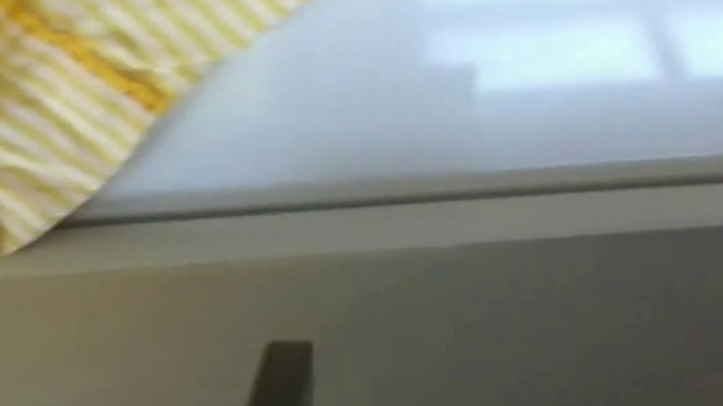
> The spot at pixel 245,151 is how far from the camera (inches)?
13.0
> How far is the spot at pixel 245,151 away from the spot at pixel 451,204 (inches)?
2.8
> Give me the range from the camera to the spot at pixel 358,380. Report lengths in inches.
12.5
> how far away is the spot at pixel 377,99 from the camera in this shot
Report lengths in inches.
12.5
